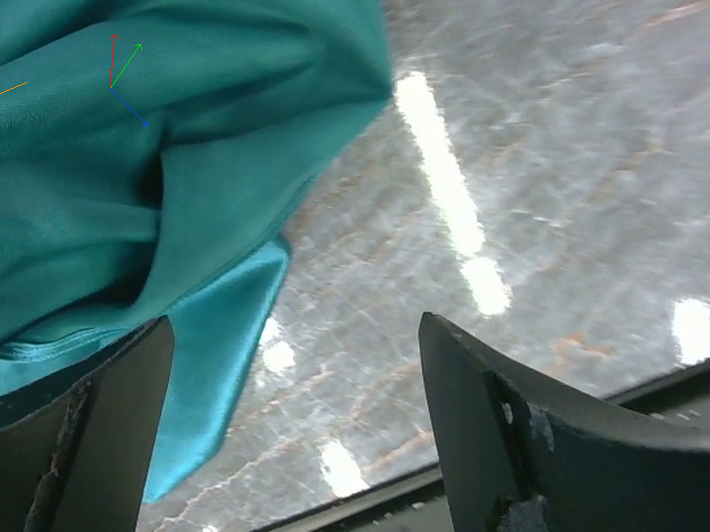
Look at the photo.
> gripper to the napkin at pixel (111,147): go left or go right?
Left.
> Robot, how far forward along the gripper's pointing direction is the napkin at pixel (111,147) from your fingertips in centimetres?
6.1cm.
